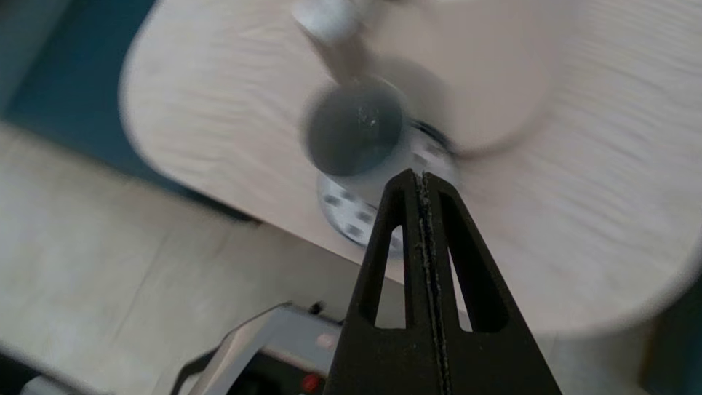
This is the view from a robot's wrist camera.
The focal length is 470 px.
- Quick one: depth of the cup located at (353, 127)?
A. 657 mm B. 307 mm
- B
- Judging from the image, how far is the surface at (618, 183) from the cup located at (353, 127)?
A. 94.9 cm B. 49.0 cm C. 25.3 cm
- C
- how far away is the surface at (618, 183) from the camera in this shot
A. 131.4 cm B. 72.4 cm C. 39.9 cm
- C
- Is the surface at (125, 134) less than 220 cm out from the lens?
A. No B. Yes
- B
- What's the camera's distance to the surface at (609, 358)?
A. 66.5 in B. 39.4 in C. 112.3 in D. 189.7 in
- B
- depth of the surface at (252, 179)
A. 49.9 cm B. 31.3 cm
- A
